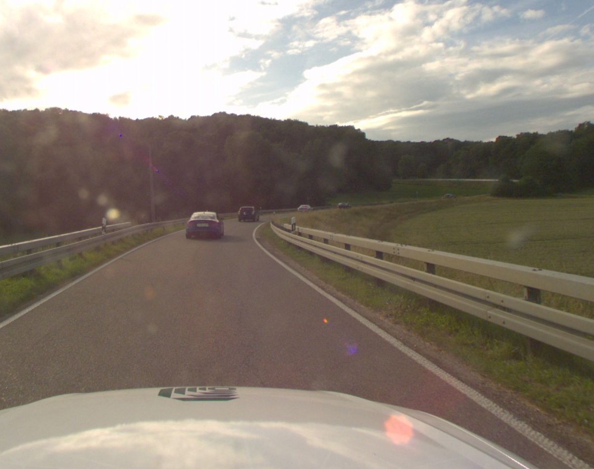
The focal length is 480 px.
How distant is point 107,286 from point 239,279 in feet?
9.80

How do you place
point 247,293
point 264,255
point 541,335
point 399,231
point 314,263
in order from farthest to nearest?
point 399,231, point 264,255, point 314,263, point 247,293, point 541,335

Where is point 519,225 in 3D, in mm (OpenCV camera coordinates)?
(30206, -1539, 77224)

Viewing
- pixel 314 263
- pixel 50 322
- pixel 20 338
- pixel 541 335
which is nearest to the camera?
pixel 541 335

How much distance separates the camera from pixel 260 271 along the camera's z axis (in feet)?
40.7

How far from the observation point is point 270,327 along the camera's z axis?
6.68m

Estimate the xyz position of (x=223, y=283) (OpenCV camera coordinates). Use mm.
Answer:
(-1686, 1060, 10398)

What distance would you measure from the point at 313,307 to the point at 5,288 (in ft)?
18.7

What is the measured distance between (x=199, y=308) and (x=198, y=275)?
150 inches

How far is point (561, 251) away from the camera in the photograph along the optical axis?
52.7m

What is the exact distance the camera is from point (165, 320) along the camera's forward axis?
6.85 meters

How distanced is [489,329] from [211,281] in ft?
21.4

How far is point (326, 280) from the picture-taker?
10.8m

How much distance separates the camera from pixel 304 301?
8628mm

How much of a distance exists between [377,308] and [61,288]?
20.7 feet

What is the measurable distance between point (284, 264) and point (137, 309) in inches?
276

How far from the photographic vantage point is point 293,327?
268 inches

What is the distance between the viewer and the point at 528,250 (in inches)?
2119

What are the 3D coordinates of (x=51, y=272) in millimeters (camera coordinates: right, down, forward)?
(-6109, 957, 10908)

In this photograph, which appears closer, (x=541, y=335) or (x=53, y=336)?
(x=541, y=335)

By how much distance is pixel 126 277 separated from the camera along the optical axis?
1093cm

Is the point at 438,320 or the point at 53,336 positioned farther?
the point at 438,320

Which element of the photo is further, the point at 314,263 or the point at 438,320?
the point at 314,263
